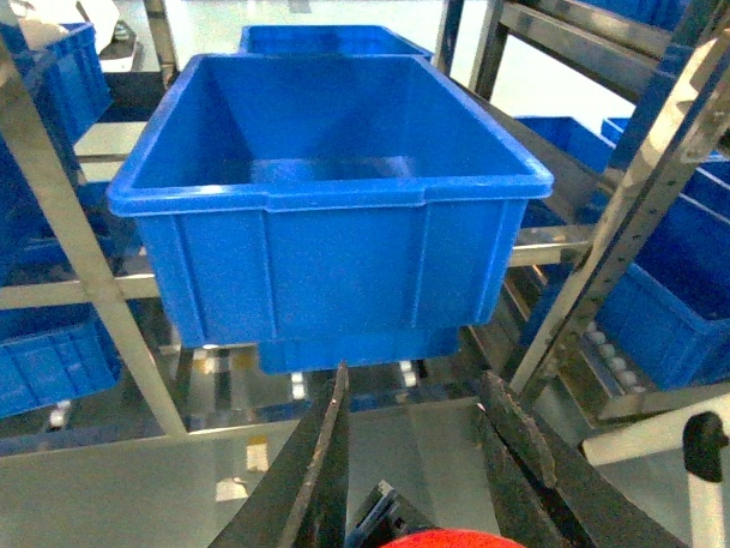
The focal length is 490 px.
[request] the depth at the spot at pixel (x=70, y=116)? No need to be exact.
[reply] 34 in
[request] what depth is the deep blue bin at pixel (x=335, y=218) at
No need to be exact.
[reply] 15 in
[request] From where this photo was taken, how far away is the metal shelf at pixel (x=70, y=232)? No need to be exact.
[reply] 19 in
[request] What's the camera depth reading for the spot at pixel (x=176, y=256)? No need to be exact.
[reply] 15 in
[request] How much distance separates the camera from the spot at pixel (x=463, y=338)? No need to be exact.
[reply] 44 in
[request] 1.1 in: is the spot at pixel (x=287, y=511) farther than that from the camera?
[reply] Yes
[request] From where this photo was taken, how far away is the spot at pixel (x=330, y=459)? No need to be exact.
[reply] 3 in
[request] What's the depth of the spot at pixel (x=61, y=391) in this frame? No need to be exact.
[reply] 34 in
